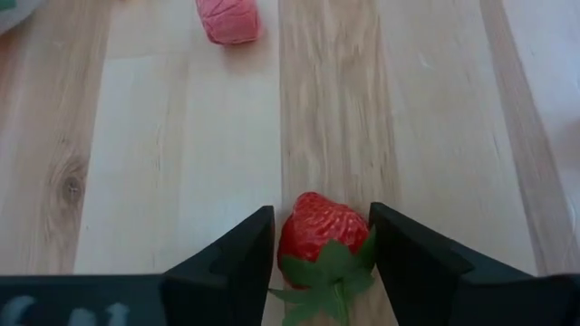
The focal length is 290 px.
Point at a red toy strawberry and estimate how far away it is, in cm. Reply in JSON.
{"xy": [327, 239], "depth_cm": 9.6}
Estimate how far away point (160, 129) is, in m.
0.137
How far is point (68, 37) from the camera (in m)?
0.155
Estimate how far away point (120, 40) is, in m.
0.151
